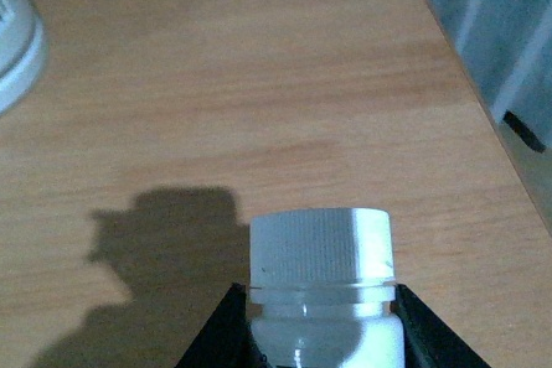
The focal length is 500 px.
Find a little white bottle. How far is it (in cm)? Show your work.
Pixel: (328, 337)
Edge pixels: (253, 352), (401, 344)
Apparent size = sqrt((401 - 253)**2 + (352 - 344)**2) = 148 px
Actual size ~ 2.5 cm
Depth = focal length * actual size / apparent size = 500 * 2.5 / 148 = 8.4 cm
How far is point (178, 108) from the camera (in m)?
0.272
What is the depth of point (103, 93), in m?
0.277
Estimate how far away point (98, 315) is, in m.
0.204
